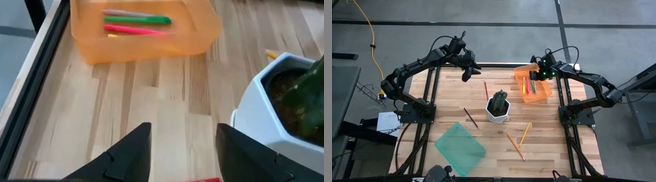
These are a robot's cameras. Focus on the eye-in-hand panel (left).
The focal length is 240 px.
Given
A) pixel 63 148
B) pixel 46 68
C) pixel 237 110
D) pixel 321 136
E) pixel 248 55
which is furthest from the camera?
pixel 248 55

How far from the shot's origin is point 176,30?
19.17 inches

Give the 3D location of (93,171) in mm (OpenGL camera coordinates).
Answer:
(-18, -21, -62)

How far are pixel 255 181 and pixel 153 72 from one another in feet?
1.177

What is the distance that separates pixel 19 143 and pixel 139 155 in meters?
0.312

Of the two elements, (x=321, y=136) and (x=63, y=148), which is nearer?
(x=321, y=136)

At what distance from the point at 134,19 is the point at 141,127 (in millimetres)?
416

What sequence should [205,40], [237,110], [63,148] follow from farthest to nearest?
1. [205,40]
2. [237,110]
3. [63,148]

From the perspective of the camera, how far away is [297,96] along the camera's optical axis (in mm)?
253

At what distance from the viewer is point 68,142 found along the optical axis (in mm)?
332

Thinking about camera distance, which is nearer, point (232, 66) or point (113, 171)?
point (113, 171)

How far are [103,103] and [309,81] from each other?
280mm

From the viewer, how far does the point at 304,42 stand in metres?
0.526

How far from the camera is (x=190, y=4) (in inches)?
20.41

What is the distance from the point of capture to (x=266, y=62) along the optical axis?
47.5 centimetres

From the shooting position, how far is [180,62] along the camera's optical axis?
1.454 ft

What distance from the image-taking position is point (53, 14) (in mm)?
464

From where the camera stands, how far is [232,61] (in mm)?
462

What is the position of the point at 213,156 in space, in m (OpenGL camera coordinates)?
(0.078, -0.098, -0.350)

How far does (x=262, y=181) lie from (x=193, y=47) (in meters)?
0.386

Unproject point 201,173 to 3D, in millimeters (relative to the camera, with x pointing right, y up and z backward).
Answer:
(55, -118, -333)

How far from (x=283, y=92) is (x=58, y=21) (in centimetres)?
40.1

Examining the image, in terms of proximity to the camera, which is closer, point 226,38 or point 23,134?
point 23,134
